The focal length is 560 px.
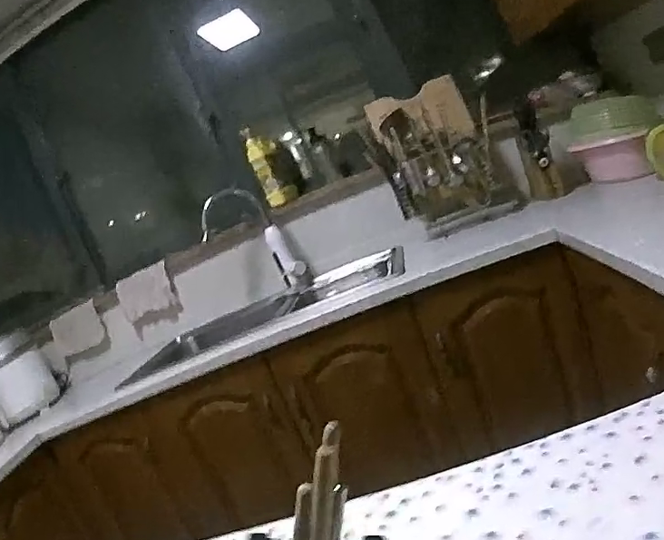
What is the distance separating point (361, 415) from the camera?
4.110ft

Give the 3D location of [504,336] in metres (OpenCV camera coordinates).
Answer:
(0.379, 0.134, 1.184)

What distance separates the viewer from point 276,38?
6.018ft

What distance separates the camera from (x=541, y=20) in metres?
1.342

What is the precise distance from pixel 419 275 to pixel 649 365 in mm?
533

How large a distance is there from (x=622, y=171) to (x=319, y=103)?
97.7 cm

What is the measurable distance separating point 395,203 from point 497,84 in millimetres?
552

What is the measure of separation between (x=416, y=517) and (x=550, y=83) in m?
1.648

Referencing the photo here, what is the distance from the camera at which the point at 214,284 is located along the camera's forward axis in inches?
71.17

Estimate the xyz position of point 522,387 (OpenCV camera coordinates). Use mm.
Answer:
(434, 251, 1197)

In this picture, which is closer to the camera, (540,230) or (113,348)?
(540,230)

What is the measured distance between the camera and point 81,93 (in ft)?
6.370

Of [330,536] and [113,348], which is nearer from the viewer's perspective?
[330,536]

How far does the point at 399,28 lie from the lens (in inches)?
69.58

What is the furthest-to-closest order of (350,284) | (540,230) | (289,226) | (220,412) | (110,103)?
(110,103), (289,226), (350,284), (220,412), (540,230)

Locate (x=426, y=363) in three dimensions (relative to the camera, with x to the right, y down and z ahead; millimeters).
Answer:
(210, 202, 1215)

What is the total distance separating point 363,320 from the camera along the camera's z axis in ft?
3.997

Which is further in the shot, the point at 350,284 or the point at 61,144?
the point at 61,144

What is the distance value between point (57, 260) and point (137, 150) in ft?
1.804

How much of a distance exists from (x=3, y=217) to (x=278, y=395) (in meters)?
1.556

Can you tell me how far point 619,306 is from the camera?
86.9cm

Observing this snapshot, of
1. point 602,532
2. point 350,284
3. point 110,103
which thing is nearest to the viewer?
point 602,532

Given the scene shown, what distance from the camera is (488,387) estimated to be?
1207 millimetres
